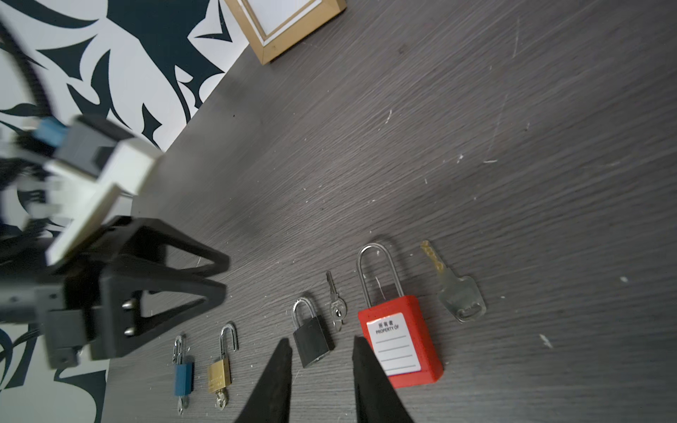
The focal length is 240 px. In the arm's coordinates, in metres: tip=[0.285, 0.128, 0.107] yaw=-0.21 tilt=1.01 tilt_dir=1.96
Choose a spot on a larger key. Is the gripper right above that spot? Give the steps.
Larger key: at (453, 289)
Where the gripper would land: (402, 329)
Offset right in the picture ≈ 0.029 m
Offset up in the picture ≈ 0.022 m
Picture right, in the arm's axes = (cos(yaw), sin(yaw)) = (cos(-0.21), sin(-0.21)) = (0.978, -0.208)
Picture up, in the arm's axes = (-sin(yaw), cos(yaw)) = (0.208, 0.978)
Move = offset right × picture right + offset up × picture up = 0.029 × (0.978, -0.208) + 0.022 × (0.208, 0.978) = (0.033, 0.015) m
New position = tip + move = (0.285, 0.128) + (0.033, 0.015) = (0.318, 0.143) m
Length of the move = √(0.033² + 0.015²) = 0.036 m
Lined up (within 0.02 m)? 0.036 ≥ 0.02, so no
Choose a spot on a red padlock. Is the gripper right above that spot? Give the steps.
Red padlock: at (401, 344)
Where the gripper would land: (402, 329)
Offset right in the picture ≈ -0.001 m
Offset up in the picture ≈ -0.008 m
Picture right, in the arm's axes = (cos(yaw), sin(yaw)) = (cos(-0.21), sin(-0.21)) = (0.978, -0.208)
Picture up, in the arm's axes = (-sin(yaw), cos(yaw)) = (0.208, 0.978)
Move = offset right × picture right + offset up × picture up = -0.001 × (0.978, -0.208) + (-0.008) × (0.208, 0.978) = (-0.003, -0.008) m
New position = tip + move = (0.285, 0.128) + (-0.003, -0.008) = (0.282, 0.120) m
Length of the move = √((-0.003)² + (-0.008)²) = 0.009 m
Lined up (within 0.02 m)? 0.009 < 0.02, so yes
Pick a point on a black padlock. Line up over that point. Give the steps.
Black padlock: at (312, 342)
Where the gripper would land: (402, 329)
Offset right in the picture ≈ -0.082 m
Offset up in the picture ≈ -0.015 m
Picture right, in the arm's axes = (cos(yaw), sin(yaw)) = (cos(-0.21), sin(-0.21)) = (0.978, -0.208)
Picture up, in the arm's axes = (-sin(yaw), cos(yaw)) = (0.208, 0.978)
Move = offset right × picture right + offset up × picture up = -0.082 × (0.978, -0.208) + (-0.015) × (0.208, 0.978) = (-0.083, 0.002) m
New position = tip + move = (0.285, 0.128) + (-0.083, 0.002) = (0.202, 0.130) m
Length of the move = √((-0.083)² + 0.002²) = 0.083 m
Lined up before moving (within 0.02 m)? 0.083 ≥ 0.02, so no
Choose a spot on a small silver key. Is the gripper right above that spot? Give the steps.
Small silver key: at (335, 304)
Where the gripper would land: (402, 329)
Offset right in the picture ≈ -0.065 m
Offset up in the picture ≈ 0.013 m
Picture right, in the arm's axes = (cos(yaw), sin(yaw)) = (cos(-0.21), sin(-0.21)) = (0.978, -0.208)
Picture up, in the arm's axes = (-sin(yaw), cos(yaw)) = (0.208, 0.978)
Move = offset right × picture right + offset up × picture up = -0.065 × (0.978, -0.208) + 0.013 × (0.208, 0.978) = (-0.061, 0.026) m
New position = tip + move = (0.285, 0.128) + (-0.061, 0.026) = (0.224, 0.154) m
Length of the move = √((-0.061)² + 0.026²) = 0.066 m
Lined up (within 0.02 m)? 0.066 ≥ 0.02, so no
